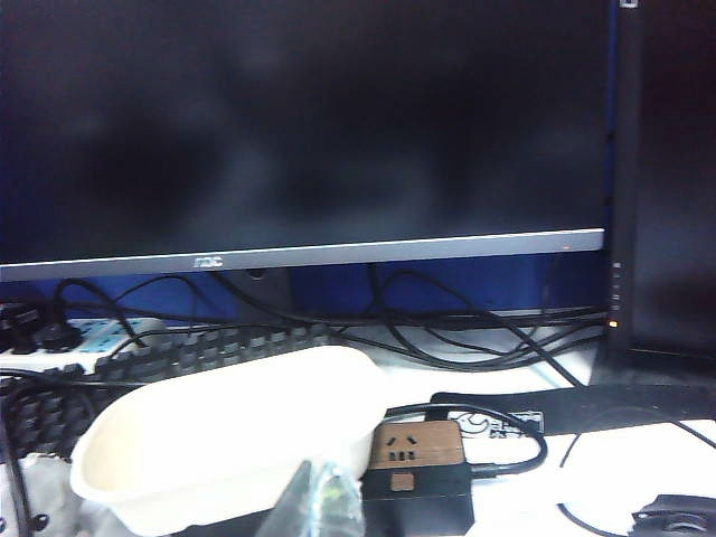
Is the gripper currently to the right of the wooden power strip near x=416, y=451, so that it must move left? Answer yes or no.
no

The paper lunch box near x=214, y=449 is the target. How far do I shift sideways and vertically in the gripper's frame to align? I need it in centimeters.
10cm to the left / 22cm down

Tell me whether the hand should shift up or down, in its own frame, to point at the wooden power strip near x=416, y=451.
down

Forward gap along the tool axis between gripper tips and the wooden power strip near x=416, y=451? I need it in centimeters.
16cm

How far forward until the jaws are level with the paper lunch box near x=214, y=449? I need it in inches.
7in

